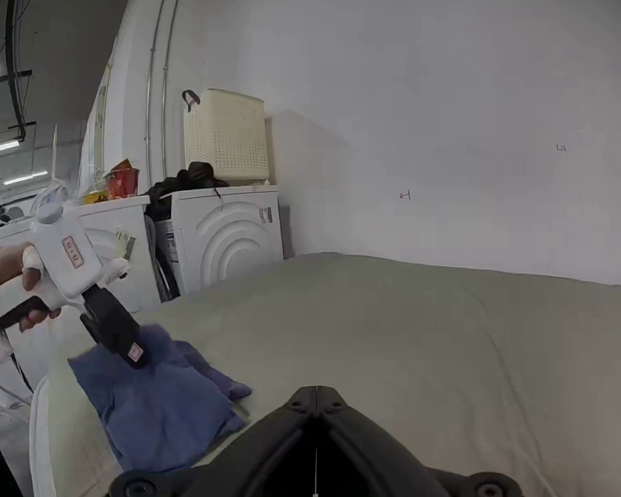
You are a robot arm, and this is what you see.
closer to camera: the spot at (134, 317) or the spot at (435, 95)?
The spot at (134, 317) is in front.
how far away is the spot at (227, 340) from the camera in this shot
44.5cm or so.
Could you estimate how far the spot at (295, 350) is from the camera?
Maybe 39.8cm.
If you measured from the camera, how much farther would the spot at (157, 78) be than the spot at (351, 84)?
Approximately 35.3cm.
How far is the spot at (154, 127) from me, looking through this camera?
About 143.9cm from the camera.
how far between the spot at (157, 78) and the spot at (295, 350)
It comes to 204.2cm.
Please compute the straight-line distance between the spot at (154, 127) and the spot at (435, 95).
Just about 169.2cm.
